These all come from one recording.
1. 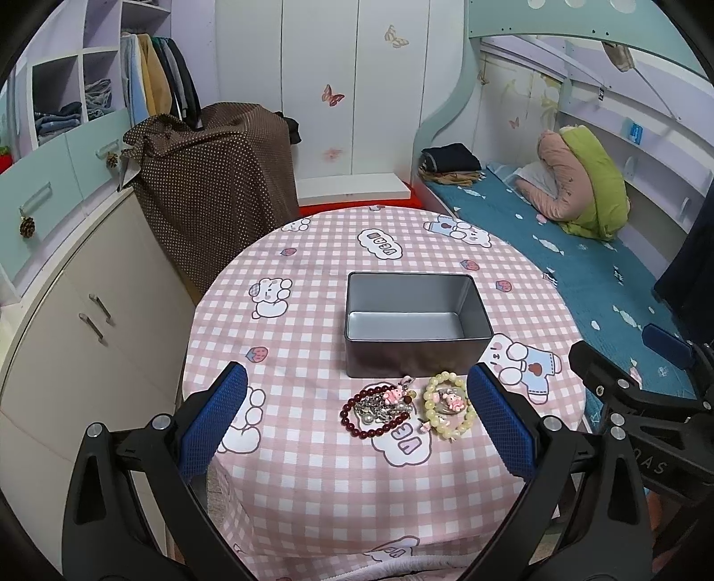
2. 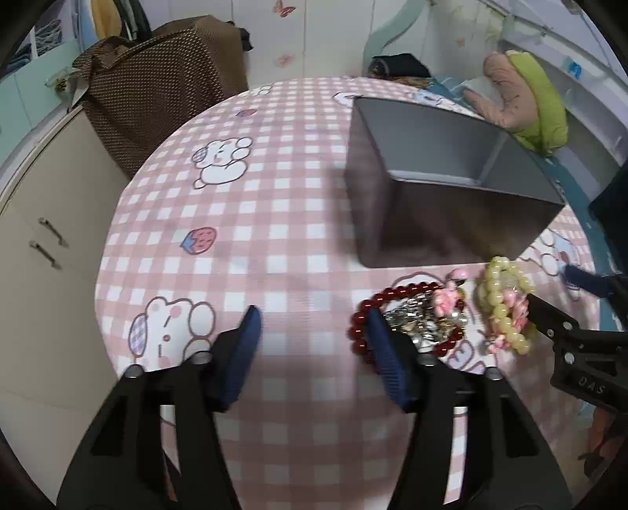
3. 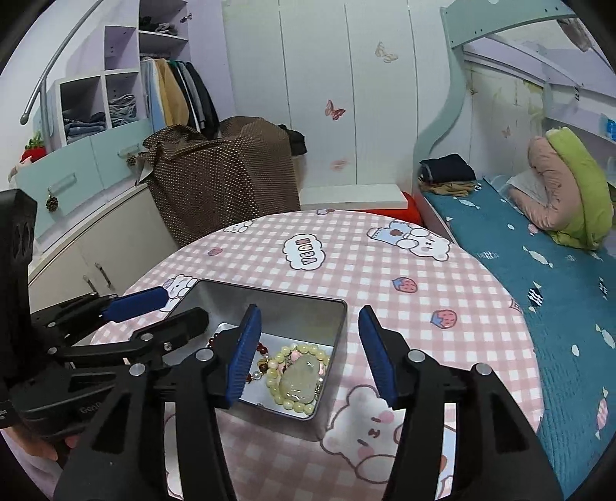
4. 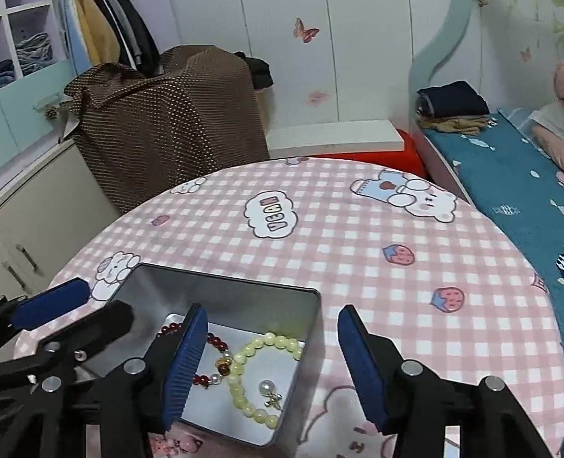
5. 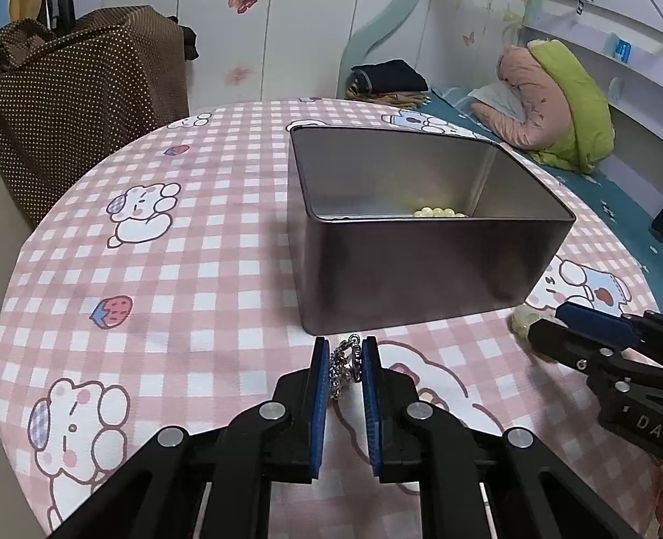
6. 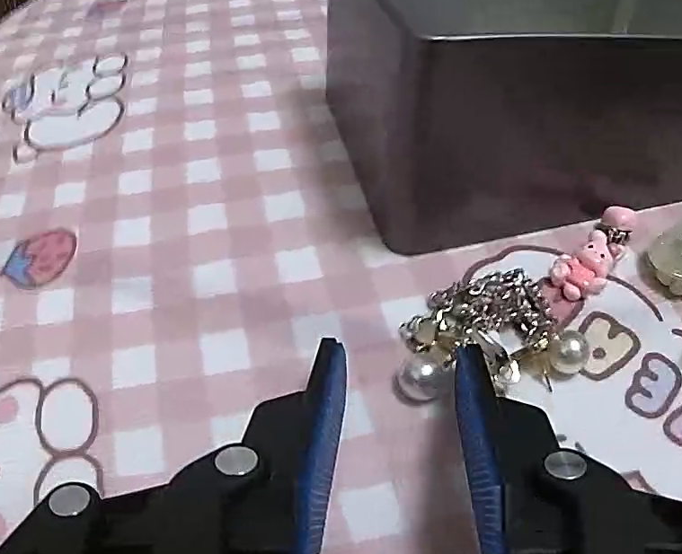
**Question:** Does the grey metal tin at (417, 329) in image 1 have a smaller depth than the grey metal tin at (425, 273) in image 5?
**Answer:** No

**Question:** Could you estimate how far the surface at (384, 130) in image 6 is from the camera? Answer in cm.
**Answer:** 13.9 cm

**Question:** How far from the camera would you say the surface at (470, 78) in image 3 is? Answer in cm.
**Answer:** 91.9 cm

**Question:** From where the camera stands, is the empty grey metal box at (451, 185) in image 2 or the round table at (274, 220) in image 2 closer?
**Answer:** The empty grey metal box

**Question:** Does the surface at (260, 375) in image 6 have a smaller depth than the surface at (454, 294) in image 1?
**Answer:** Yes

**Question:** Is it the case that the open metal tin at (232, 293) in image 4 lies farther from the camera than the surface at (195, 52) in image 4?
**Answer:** No

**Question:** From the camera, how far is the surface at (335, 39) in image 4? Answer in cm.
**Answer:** 117.2 cm

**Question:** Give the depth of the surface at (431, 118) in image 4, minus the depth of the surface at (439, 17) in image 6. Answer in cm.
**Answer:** 99.5 cm

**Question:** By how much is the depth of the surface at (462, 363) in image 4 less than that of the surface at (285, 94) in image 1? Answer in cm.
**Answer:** 99.4 cm

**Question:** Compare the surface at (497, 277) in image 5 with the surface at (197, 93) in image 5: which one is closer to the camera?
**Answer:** The surface at (497, 277) in image 5

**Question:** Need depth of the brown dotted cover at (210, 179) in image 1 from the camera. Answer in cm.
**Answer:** 72.1 cm

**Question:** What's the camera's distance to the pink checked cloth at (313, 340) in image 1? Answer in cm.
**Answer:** 31.8 cm

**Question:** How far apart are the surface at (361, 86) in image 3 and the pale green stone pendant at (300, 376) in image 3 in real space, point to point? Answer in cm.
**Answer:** 146.5 cm

